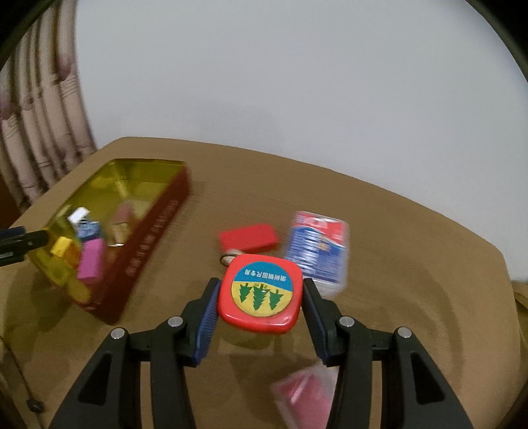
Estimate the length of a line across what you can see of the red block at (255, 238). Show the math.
Physical size ≈ 6.8 cm
Endpoints: (221, 247), (277, 234)
Size in the image = √((277 − 221)² + (247 − 234)²) = 57 px
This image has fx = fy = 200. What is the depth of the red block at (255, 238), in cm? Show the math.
Depth = focal length × physical size / size in the image = 200 × 6.8 / 57 = 23.9 cm
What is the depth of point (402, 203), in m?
0.333
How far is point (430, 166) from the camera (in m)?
0.295
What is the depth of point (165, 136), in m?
0.522
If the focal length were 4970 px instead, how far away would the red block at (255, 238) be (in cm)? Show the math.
Depth = focal length × physical size / size in the image = 4970 × 6.8 / 57 = 592.9 cm
